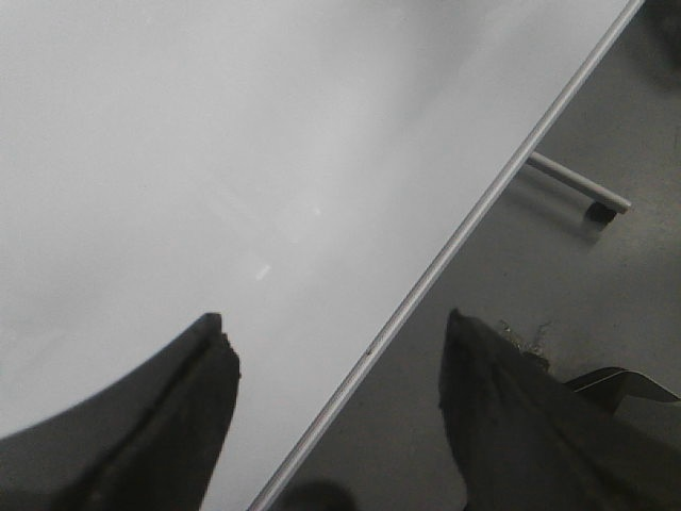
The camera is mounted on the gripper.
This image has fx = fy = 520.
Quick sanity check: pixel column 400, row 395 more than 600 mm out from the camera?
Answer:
Yes
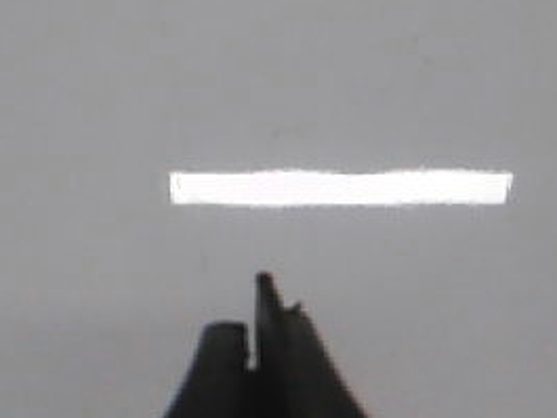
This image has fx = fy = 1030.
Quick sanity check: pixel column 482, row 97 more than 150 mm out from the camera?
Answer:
Yes
